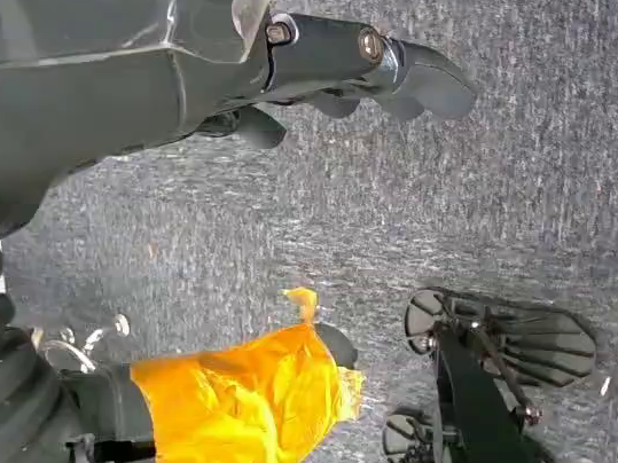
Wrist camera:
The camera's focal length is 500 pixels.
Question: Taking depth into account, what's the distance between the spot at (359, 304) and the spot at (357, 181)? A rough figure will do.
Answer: 15 centimeters

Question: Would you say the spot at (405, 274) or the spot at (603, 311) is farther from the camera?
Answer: the spot at (405, 274)

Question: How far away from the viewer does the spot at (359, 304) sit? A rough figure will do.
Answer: 60 centimeters

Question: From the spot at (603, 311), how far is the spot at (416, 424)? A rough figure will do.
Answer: 25 centimeters

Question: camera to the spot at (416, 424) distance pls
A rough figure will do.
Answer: 57 centimeters

